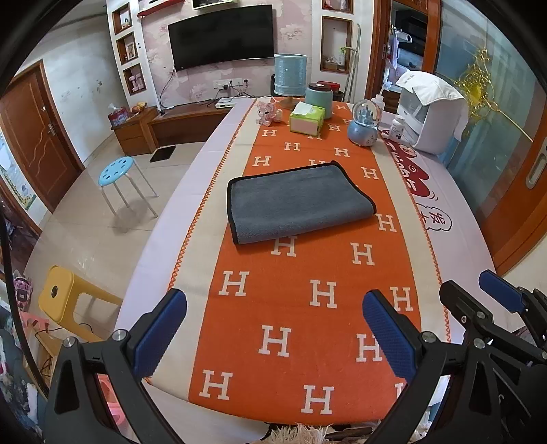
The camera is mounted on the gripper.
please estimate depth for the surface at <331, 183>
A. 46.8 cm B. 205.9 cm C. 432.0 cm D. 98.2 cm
A
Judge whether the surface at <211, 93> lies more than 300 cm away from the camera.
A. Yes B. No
B
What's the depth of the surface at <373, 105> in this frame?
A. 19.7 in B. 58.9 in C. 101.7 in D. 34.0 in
A
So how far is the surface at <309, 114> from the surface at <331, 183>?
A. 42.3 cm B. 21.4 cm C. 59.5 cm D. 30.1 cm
D
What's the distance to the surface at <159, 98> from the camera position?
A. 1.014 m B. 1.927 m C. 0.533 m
B
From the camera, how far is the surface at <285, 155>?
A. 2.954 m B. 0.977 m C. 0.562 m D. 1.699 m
C
